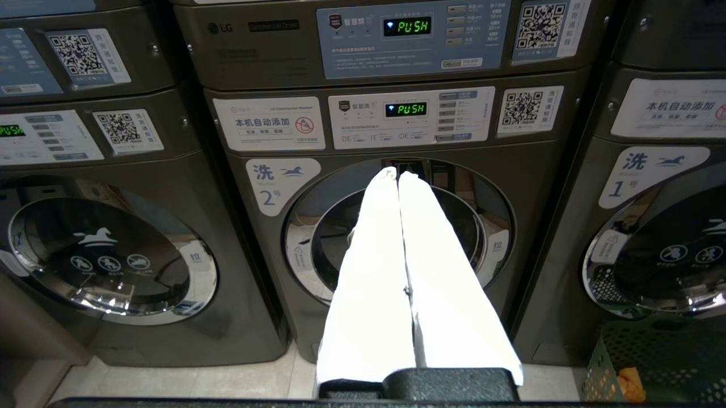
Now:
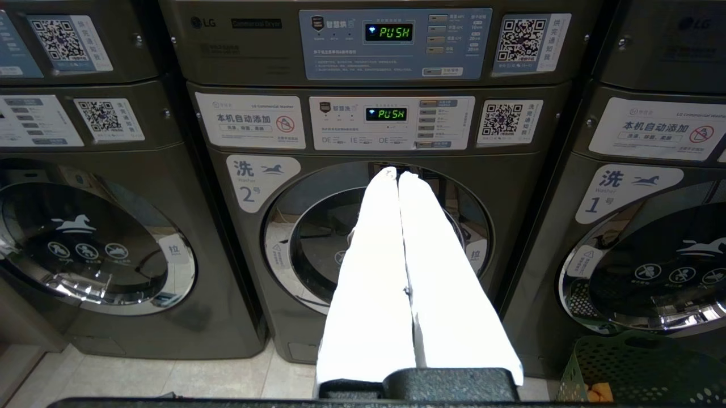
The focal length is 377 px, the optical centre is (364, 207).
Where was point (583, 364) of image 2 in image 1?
[610, 349]
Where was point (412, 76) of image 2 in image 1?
[431, 70]
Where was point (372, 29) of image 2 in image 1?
[390, 24]
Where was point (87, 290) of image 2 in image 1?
[111, 302]
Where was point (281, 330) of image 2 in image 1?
[302, 332]
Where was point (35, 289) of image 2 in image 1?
[58, 304]
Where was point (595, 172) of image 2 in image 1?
[618, 156]
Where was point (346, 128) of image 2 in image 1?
[366, 125]
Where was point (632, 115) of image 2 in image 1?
[656, 96]
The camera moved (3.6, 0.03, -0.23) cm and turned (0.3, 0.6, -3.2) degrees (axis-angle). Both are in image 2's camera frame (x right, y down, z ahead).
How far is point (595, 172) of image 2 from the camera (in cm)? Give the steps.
In image 1: (618, 156)
Lens distortion: small
Corrected for the turn = (618, 156) rotated by (-0.3, -0.6, 3.2) degrees = (615, 172)
Shift in x = 615 - 595 = 20 px
Pixels from centre = 615 - 364 = 251 px
Depth = (focal length * move right - pixels from centre * move ahead) / shift = (377 * 3.6 - 251 * (-0.23)) / 20 = (1357.2 - (-57.73)) / 20 = 1414.93 / 20 = 70.7 cm
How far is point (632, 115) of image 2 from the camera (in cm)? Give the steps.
In image 1: (656, 96)
Lens distortion: small
Corrected for the turn = (656, 96) rotated by (-0.3, -0.6, 3.2) degrees = (655, 115)
Shift in x = 655 - 632 = 23 px
Pixels from centre = 655 - 364 = 291 px
Depth = (focal length * move right - pixels from centre * move ahead) / shift = (377 * 3.6 - 291 * (-0.23)) / 23 = (1357.2 - (-66.93)) / 23 = 1424.13 / 23 = 61.9 cm
